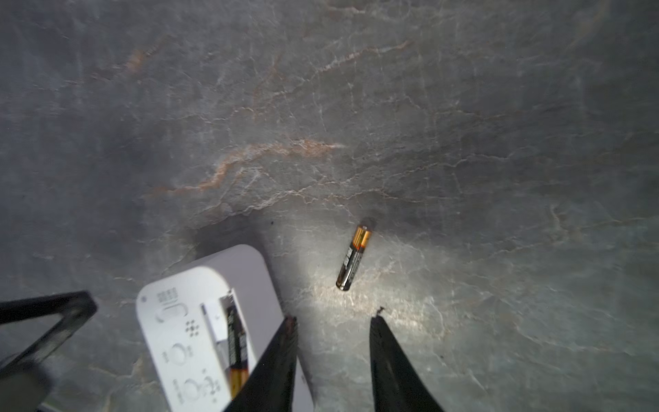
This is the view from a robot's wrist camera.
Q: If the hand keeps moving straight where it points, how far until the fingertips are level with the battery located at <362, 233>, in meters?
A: 0.063 meters or so.
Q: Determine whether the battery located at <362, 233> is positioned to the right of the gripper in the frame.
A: Yes
